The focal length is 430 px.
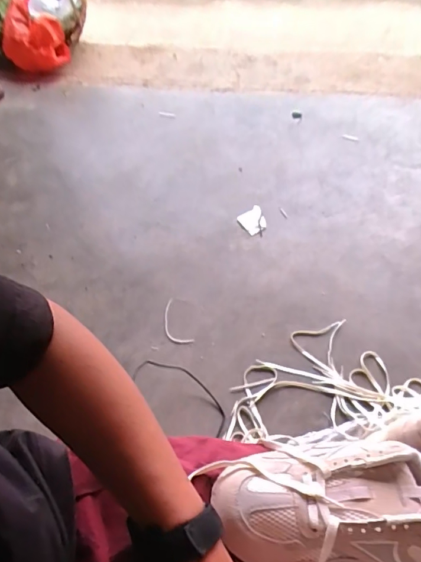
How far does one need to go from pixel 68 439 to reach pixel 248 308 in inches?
31.91

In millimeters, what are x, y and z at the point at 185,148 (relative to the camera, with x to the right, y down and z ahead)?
(-78, -413, 1397)

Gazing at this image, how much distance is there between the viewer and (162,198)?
4.376 ft

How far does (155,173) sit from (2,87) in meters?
0.637

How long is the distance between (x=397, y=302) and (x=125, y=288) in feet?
2.403

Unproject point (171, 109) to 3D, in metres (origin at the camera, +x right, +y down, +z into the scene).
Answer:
(-0.128, -0.566, 1.486)

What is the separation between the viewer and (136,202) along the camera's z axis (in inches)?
53.11

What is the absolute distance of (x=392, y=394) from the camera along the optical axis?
3.112 ft

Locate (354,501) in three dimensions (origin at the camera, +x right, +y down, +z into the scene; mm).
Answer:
(137, 209, 391)

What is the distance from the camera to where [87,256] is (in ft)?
4.010

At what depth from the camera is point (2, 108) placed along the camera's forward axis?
148.6 cm

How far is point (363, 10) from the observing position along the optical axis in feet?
6.359

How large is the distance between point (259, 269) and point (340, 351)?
314 millimetres

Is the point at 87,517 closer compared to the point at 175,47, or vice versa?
the point at 87,517

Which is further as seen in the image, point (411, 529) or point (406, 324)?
point (406, 324)

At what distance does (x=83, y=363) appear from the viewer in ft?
1.071

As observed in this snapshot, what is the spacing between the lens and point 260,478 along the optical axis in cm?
41.5

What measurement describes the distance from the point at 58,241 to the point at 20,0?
78.2 centimetres

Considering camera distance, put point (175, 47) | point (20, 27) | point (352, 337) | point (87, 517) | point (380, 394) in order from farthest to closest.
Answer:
point (175, 47) > point (20, 27) > point (352, 337) > point (380, 394) > point (87, 517)

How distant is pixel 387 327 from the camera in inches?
42.79

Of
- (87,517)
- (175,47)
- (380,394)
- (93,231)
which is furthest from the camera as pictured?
(175,47)

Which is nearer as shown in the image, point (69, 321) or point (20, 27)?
point (69, 321)

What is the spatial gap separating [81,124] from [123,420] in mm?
1381
